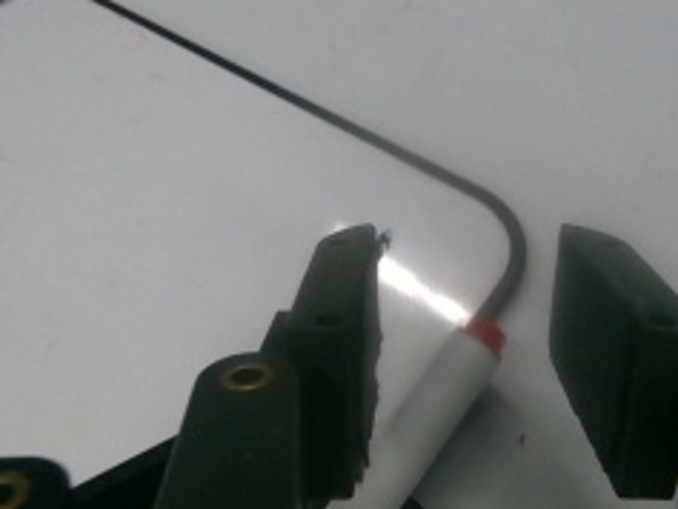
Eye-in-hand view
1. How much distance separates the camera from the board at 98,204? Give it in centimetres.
16.4 centimeters.
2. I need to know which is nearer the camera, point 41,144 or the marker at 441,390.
The marker at 441,390.
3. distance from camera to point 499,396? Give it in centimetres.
12.0 centimeters.
